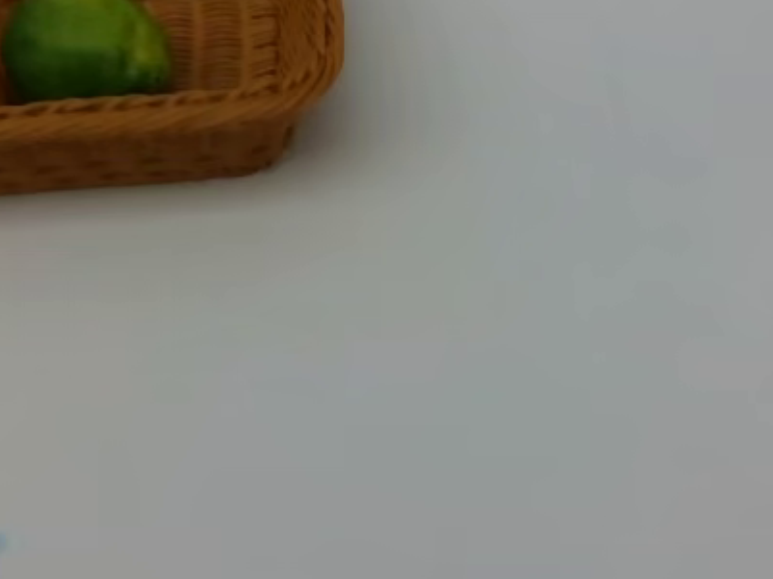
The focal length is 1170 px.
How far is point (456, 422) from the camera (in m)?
0.464
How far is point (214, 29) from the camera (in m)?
0.651
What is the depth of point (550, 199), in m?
0.549
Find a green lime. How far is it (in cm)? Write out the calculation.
Pixel: (81, 39)
Endpoints: (2, 43), (165, 32)
Size in the image = sqrt((165 - 2)**2 + (43 - 32)**2) = 163 px
True size ~ 7.7 cm
Distance from the camera = focal length * true size / size in the image = 1170 * 7.7 / 163 = 55.3 cm
